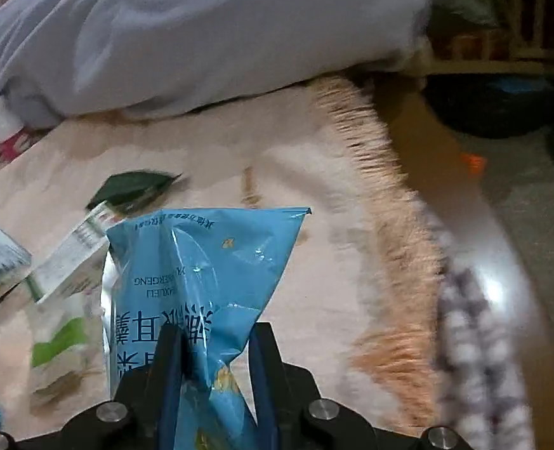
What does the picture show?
Dark gripper fingers are at a crinkled blue wrapper on a pale, fringed cloth, with other small packets and wrappers to the left.
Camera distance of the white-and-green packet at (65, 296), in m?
0.273 meters
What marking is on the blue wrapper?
Small dark printed text
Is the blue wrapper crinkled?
Yes, it's crinkled
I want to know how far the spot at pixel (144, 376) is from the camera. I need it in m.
0.085 meters
